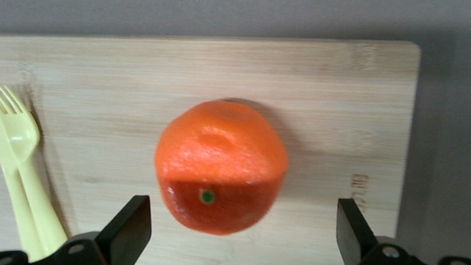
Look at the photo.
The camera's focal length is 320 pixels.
For alignment with the orange at pixel [221, 157], the direction of travel is left.
To line the gripper up with the orange at pixel [221, 157] in its own frame, it must move 3.1 centimeters up.
